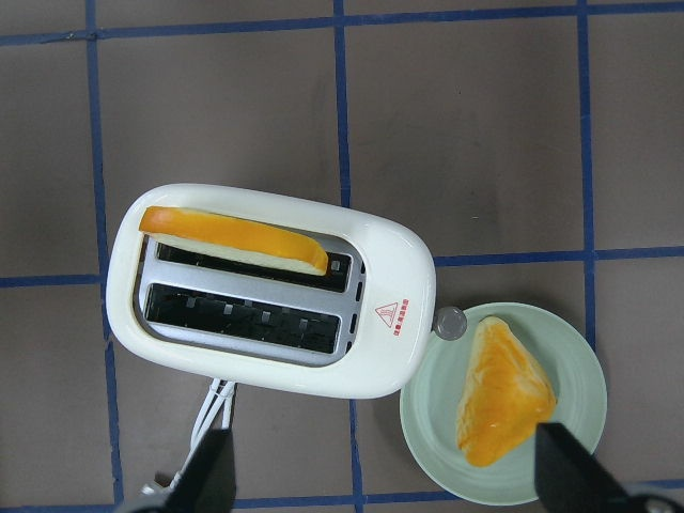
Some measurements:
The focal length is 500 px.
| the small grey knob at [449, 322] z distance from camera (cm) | 35.1 |
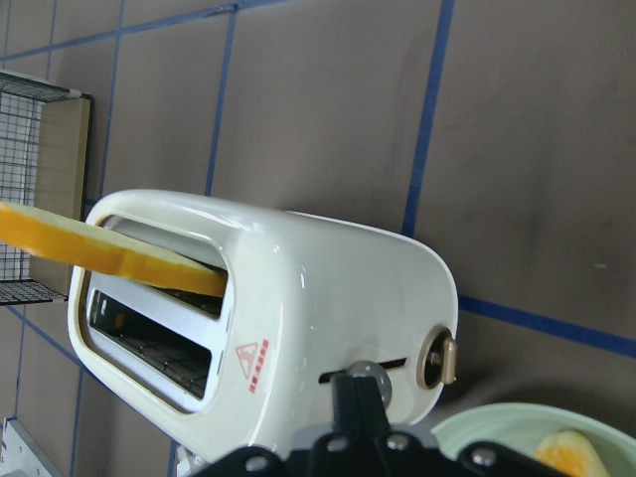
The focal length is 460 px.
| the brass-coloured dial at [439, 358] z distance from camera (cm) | 27.1 |
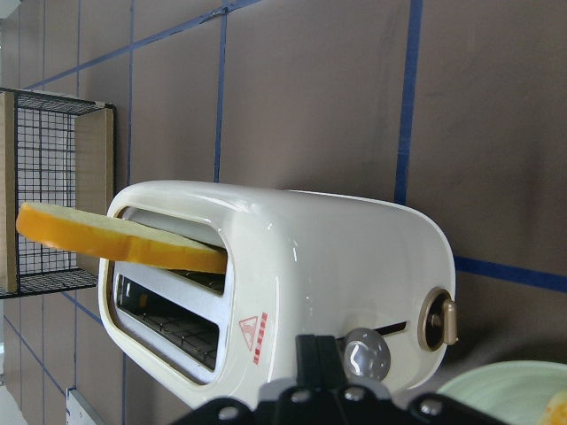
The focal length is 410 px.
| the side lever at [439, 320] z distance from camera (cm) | 24.7 |
